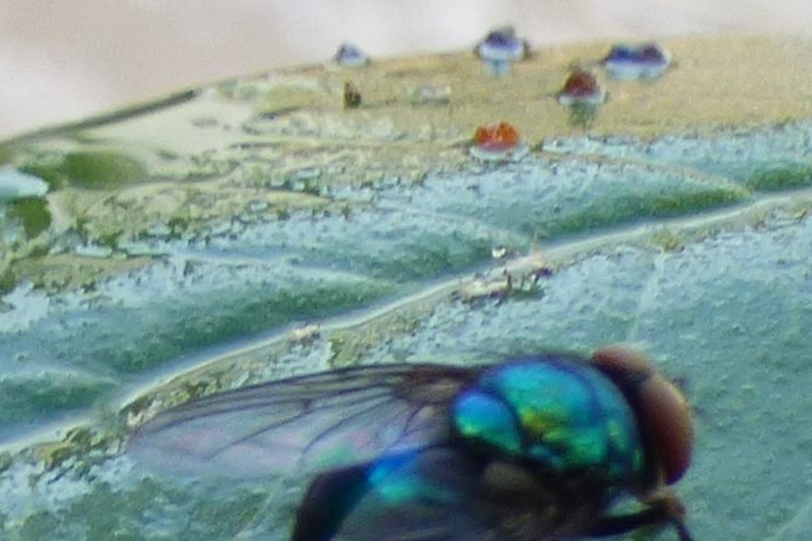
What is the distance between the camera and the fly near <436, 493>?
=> Approximately 4.7 cm.
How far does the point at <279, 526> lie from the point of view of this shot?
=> I'd say 4.7 cm.
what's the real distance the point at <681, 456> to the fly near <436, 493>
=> Roughly 0.5 cm.
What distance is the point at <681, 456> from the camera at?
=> About 4.7 cm.
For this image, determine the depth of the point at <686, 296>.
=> 4.9 cm from the camera.
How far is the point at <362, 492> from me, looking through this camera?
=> The point at <362, 492> sits about 4.6 cm away.
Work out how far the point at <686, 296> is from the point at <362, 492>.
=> Looks like 0.8 cm.
